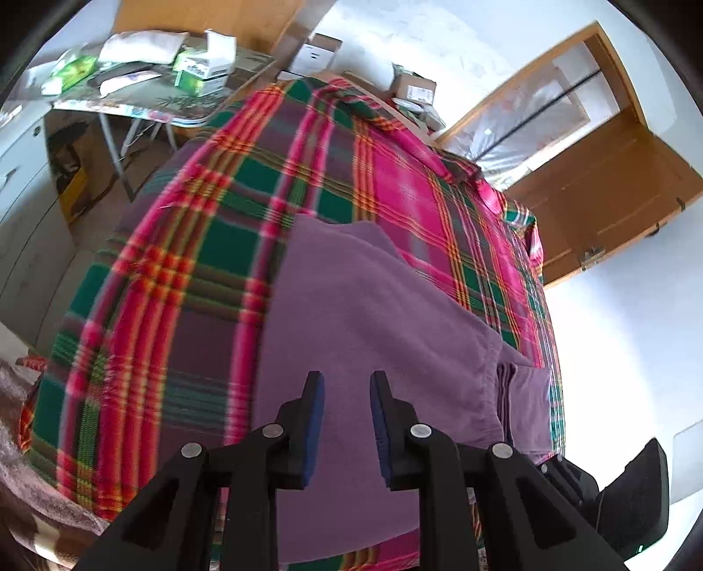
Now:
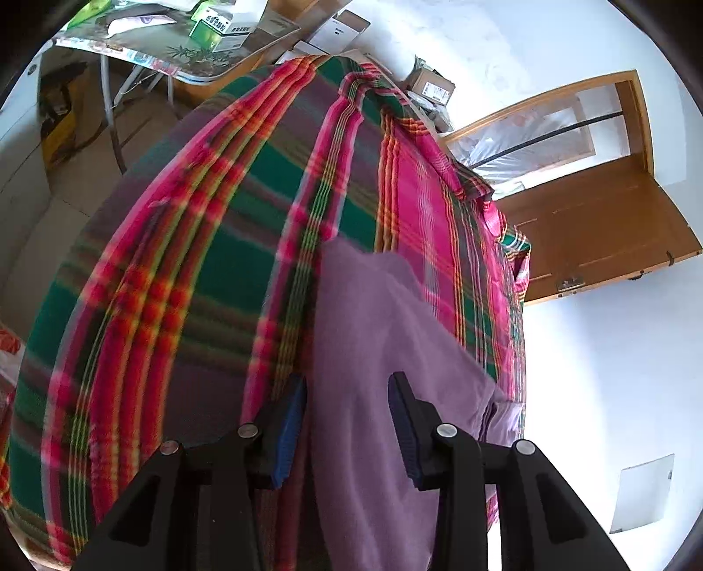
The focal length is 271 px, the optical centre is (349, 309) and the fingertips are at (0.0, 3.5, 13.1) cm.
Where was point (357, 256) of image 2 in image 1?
[324, 226]
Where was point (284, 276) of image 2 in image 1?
[268, 248]
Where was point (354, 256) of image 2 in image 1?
[321, 227]
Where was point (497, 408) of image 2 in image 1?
[516, 369]
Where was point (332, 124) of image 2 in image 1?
[305, 134]
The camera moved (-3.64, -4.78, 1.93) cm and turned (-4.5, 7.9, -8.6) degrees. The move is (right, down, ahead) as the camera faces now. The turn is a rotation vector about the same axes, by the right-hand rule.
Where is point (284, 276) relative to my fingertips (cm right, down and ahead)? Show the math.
In image 1: (268, 248)
Lens distortion: small
With the camera's turn undone = (268, 248) rotated by (4.5, -7.9, 8.6) degrees = (236, 206)
Parallax in y = 206 − 276 = -70 px
Pixels from centre = 206 − 309 = -103 px
Depth = (focal length × move down − pixels from centre × move ahead) / parallax = (271 × (-4.78) − (-103) × 1.93) / (-70) = (-1295.38 − (-198.79)) / (-70) = -1096.59 / (-70) = 15.7 cm
Right of the camera ≈ -3.9 cm
Down from the camera ≈ -2.0 cm
Offset = (right, down, depth) − fingertips = (-3.9, -2.0, 15.7) − (0.0, 3.5, 13.1) = (-3.9, -5.5, 2.6) cm
Would closing now pinch that exact spot? no
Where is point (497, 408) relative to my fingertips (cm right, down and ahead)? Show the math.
In image 1: (516, 369)
Lens distortion: too large to triangulate
Estimated depth ≈ 29.0 cm
Right of the camera ≈ 18.8 cm
Down from the camera ≈ 12.6 cm
Offset = (right, down, depth) − fingertips = (18.8, 12.6, 29.0) − (0.0, 3.5, 13.1) = (18.8, 9.1, 15.9) cm
Would closing now pinch that exact spot? no
